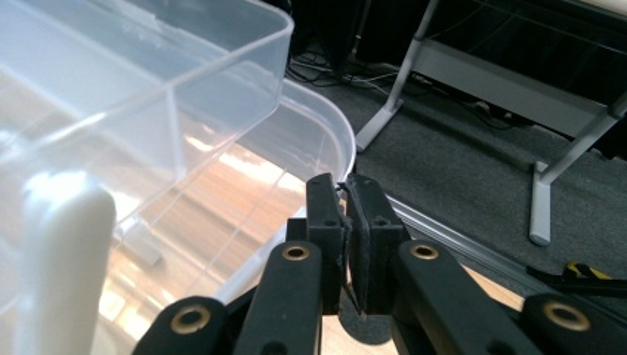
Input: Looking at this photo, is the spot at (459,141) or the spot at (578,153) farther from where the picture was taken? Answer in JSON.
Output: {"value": "spot at (459,141)"}
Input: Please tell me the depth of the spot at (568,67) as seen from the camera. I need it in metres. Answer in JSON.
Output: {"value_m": 1.38}
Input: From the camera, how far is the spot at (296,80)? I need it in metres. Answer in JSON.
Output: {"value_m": 1.63}
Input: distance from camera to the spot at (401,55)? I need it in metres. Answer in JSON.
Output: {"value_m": 1.72}
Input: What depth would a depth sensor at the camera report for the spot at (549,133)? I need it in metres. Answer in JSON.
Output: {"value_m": 1.70}
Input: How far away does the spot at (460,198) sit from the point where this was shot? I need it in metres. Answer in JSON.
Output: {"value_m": 1.27}
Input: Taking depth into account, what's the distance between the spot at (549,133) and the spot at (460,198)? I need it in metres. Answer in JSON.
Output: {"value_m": 0.85}
